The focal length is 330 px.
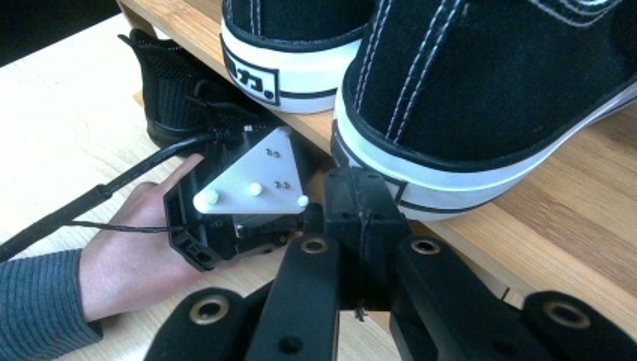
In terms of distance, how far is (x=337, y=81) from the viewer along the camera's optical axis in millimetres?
124

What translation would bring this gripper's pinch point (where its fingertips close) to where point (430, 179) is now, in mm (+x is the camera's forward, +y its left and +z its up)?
(-6, -28, 9)

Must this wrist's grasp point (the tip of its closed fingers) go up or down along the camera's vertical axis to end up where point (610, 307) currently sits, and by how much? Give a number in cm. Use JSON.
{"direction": "down", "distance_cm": 3.2}

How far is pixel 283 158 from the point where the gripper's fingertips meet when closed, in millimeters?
90

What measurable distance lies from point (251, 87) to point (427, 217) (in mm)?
85

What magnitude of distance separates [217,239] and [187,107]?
156 millimetres

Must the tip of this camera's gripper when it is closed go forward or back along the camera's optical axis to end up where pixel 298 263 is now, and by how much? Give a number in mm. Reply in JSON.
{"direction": "back", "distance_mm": 44}

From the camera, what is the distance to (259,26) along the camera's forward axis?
0.361 feet

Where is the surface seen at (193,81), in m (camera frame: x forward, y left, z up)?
(0.287, 0.109, 0.088)

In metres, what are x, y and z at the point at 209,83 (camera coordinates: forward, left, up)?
(0.242, 0.080, 0.073)

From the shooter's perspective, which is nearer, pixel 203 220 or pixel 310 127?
pixel 310 127

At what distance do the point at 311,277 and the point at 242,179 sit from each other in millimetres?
108

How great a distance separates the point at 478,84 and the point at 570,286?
0.076m

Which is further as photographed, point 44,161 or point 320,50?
point 44,161

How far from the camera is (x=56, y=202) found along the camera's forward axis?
328 millimetres

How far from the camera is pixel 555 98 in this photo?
0.085 m

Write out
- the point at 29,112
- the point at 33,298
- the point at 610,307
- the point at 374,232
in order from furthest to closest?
the point at 29,112 > the point at 33,298 > the point at 610,307 > the point at 374,232

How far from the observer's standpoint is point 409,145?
0.104m

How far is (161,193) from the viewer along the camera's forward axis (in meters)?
0.222

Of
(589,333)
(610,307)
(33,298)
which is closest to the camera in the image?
(589,333)

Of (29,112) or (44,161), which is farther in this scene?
(29,112)

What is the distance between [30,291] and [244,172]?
0.156 meters

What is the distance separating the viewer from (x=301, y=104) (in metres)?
0.132

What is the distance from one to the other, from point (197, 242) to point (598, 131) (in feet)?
0.698

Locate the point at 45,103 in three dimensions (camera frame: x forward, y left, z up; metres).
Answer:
(0.396, 0.332, 0.096)

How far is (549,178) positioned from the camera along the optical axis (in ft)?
0.436

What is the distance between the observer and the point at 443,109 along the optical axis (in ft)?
0.301
